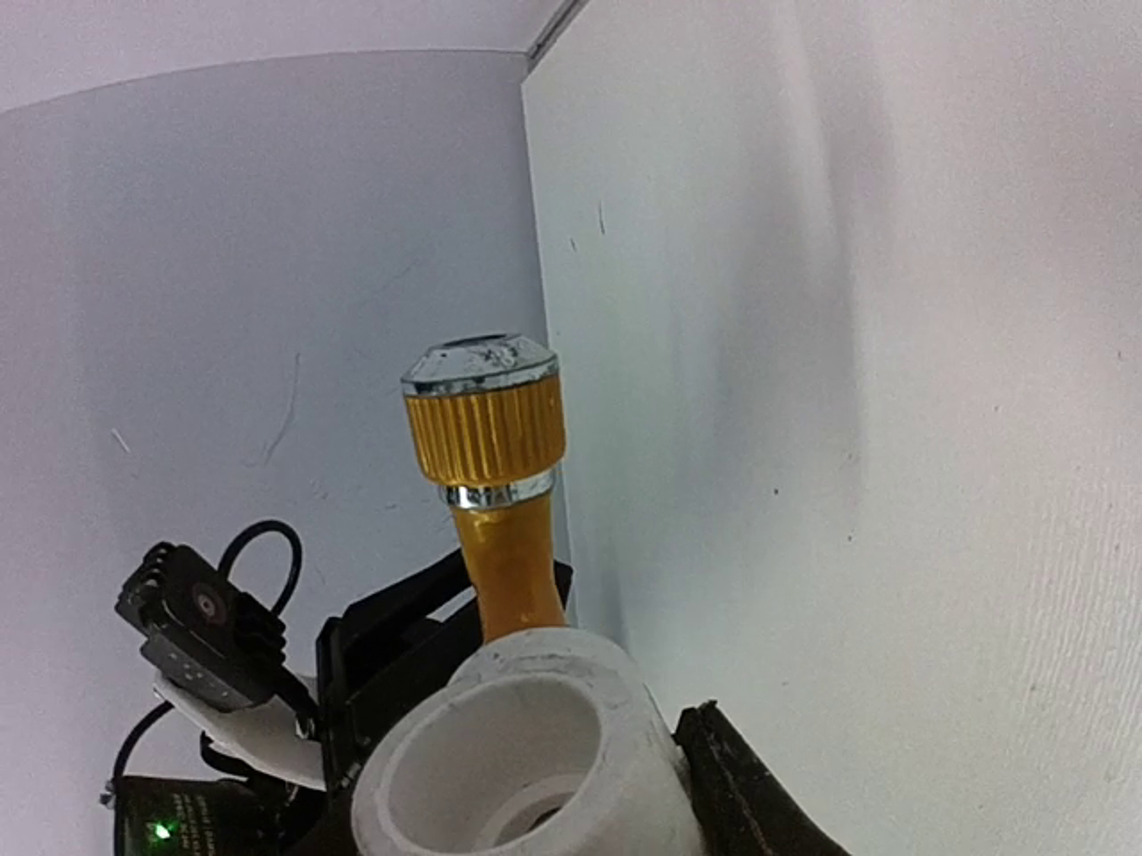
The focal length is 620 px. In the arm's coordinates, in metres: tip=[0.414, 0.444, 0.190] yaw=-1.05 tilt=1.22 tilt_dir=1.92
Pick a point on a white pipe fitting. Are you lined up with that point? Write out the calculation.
White pipe fitting: at (518, 760)
Going straight down, the gripper lands at: (571, 736)
Offset right in the image ≈ 0.002 m
Offset up in the image ≈ 0.000 m
Image right, in the arm's axes = (cos(yaw), sin(yaw)) = (cos(-1.05), sin(-1.05)) = (0.498, -0.867)
Image up, in the arm's axes = (-sin(yaw), cos(yaw)) = (0.867, 0.498)
Move = offset right * image right + offset up * image up = 0.002 * (0.498, -0.867) + 0.000 * (0.867, 0.498) = (0.001, -0.002) m
Target = tip + move = (0.414, 0.444) + (0.001, -0.002) = (0.415, 0.442) m
Distance to move = sqrt(0.001^2 + (-0.002)^2) = 0.002 m
Lined up (within 0.02 m)? 0.002 < 0.02, so yes
